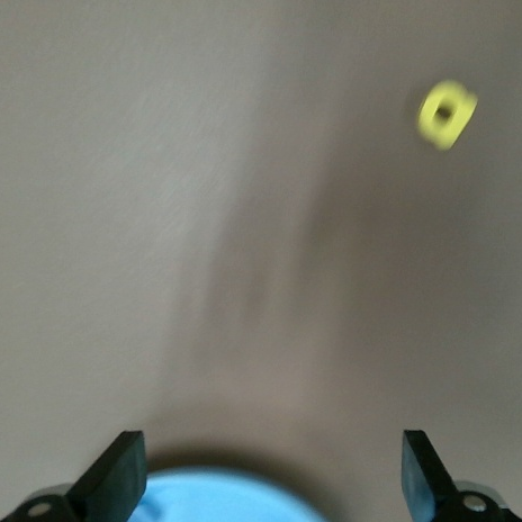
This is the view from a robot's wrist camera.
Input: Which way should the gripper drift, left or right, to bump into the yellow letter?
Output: Right.
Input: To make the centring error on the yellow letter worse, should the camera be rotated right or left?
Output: Left.
